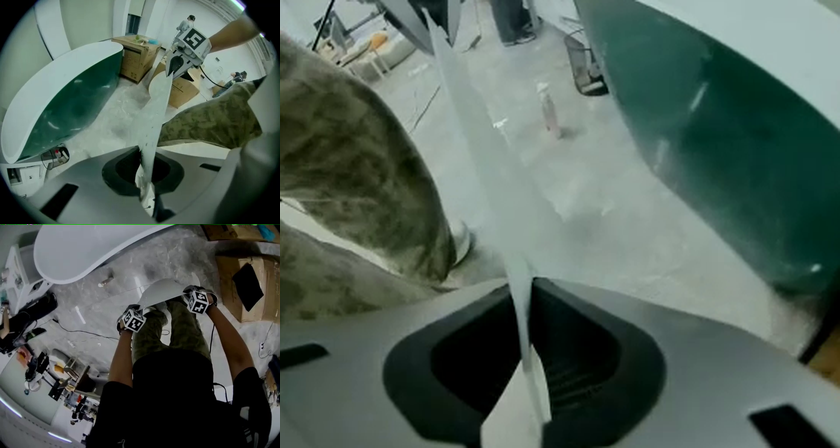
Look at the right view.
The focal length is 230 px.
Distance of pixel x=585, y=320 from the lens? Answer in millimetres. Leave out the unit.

88

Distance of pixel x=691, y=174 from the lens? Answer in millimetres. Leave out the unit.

598

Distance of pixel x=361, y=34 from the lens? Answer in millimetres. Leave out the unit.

2074

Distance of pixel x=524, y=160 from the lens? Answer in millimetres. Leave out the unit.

931

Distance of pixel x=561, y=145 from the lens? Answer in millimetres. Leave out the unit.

929

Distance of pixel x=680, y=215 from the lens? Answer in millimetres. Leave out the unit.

741

